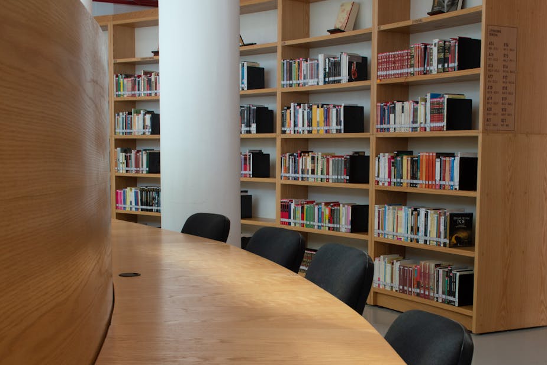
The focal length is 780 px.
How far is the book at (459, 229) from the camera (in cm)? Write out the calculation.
Opposite edges: (461, 211), (461, 247)
True span ≈ 24.6 cm
Span in pixels = 247 - 211 = 36 px
Distance = focal length * true span / span in pixels = 780 * 24.6 / 36 = 533.0 cm
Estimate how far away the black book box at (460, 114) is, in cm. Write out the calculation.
Opposite edges: (458, 97), (458, 130)
True span ≈ 22.5 cm
Span in pixels = 130 - 97 = 33 px
Distance = focal length * true span / span in pixels = 780 * 22.5 / 33 = 531.8 cm
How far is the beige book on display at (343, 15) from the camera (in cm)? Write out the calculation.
Opposite edges: (354, 1), (338, 33)
True span ≈ 28.8 cm
Span in pixels = sqrt((354 - 338)^2 + (33 - 1)^2) = 36 px
Distance = focal length * true span / span in pixels = 780 * 28.8 / 36 = 624.0 cm
